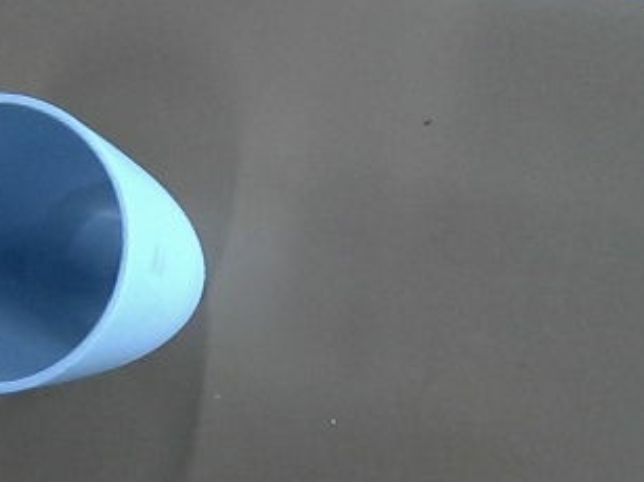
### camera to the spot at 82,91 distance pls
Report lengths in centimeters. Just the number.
37.0

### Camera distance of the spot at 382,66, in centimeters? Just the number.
35.2

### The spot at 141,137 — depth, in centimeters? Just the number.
36.5

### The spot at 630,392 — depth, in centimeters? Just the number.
32.4

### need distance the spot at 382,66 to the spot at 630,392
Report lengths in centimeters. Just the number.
14.4

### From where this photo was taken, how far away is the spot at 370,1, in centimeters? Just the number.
35.5

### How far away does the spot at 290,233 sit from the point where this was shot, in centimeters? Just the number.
35.1

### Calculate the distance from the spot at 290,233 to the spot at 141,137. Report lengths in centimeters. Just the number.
6.8

